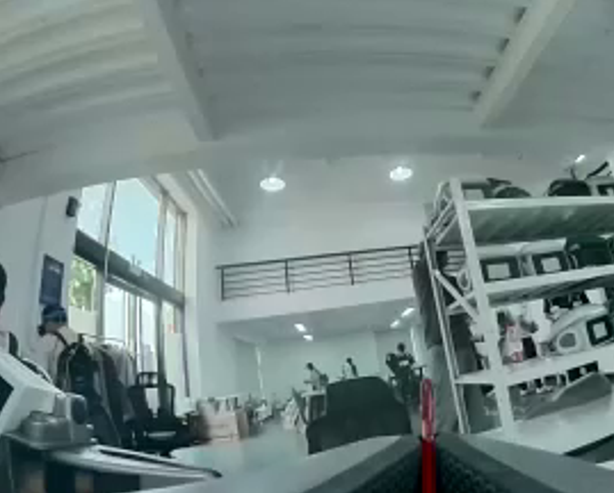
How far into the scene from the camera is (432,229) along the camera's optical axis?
1.955 meters

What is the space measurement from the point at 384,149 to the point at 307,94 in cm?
65.3

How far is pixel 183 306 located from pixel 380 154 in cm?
566.8

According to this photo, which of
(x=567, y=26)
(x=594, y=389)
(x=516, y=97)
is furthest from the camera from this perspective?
(x=516, y=97)

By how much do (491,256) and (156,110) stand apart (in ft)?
7.686

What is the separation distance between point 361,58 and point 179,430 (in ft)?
12.406

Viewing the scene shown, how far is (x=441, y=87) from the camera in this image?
2.166m

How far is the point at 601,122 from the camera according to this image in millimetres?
2214

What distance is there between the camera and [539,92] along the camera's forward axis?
2018mm

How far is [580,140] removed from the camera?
219.2 centimetres

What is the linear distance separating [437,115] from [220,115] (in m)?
1.525

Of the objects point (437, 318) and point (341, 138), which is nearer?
point (437, 318)

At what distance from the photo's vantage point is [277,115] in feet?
7.853

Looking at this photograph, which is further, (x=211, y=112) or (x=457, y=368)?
(x=211, y=112)

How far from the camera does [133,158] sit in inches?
94.71

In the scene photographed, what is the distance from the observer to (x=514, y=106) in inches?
86.15

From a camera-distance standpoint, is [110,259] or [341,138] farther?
[110,259]

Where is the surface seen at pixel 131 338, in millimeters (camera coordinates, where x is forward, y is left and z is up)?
(5209, 2690, -1322)

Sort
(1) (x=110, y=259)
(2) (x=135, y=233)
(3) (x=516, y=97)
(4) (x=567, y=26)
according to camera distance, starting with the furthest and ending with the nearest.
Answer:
1. (2) (x=135, y=233)
2. (1) (x=110, y=259)
3. (3) (x=516, y=97)
4. (4) (x=567, y=26)

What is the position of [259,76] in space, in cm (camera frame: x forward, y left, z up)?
(212.6, 33.7, 104.4)

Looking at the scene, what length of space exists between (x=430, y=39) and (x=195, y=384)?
21.212 ft

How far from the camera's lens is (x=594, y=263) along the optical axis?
1.502 m

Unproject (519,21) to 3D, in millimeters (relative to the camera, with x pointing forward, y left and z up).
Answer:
(1554, -1123, 1362)
